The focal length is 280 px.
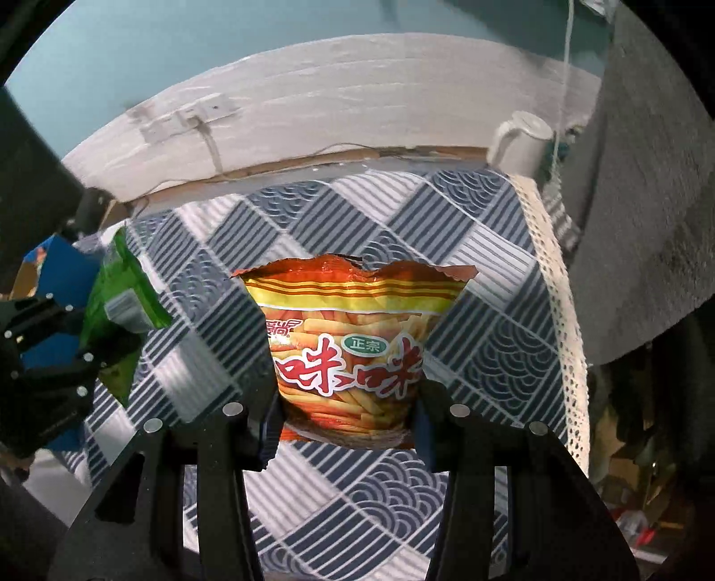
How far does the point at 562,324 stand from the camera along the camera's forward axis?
0.197 metres

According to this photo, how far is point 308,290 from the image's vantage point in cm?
8.3

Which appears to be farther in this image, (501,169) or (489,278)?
(501,169)

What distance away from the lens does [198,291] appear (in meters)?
0.277

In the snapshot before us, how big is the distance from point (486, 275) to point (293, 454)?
0.240 metres

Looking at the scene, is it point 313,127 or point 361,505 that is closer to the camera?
point 361,505

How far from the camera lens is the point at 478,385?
0.208 meters

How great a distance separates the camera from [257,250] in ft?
0.929

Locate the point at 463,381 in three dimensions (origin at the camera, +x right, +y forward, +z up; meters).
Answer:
(0.101, 0.214, -0.079)

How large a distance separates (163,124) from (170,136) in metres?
0.056

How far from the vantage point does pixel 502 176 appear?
0.263 metres

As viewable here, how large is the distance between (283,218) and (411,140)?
64.0 centimetres

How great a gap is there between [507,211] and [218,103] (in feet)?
2.472

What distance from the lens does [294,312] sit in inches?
3.30

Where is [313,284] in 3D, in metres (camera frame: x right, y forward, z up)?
(-0.010, 0.083, 0.001)

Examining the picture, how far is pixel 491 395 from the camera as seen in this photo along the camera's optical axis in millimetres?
202

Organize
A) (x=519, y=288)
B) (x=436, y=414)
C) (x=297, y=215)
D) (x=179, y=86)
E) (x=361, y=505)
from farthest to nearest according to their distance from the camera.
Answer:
1. (x=179, y=86)
2. (x=297, y=215)
3. (x=519, y=288)
4. (x=361, y=505)
5. (x=436, y=414)

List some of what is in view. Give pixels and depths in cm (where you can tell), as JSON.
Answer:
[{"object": "green bag", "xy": [120, 304], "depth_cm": 12.4}, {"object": "grey fabric", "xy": [648, 179]}]
